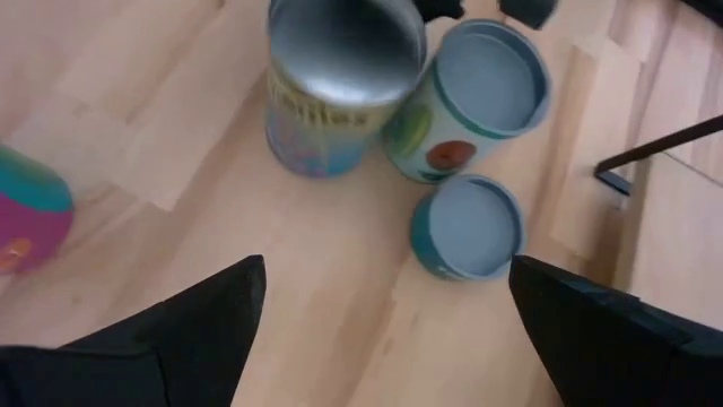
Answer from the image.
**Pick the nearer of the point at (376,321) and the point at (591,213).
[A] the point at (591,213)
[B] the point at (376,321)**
[B] the point at (376,321)

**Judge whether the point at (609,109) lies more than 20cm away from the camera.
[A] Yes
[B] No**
[A] Yes

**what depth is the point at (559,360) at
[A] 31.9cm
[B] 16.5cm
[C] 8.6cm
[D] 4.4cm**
[C] 8.6cm

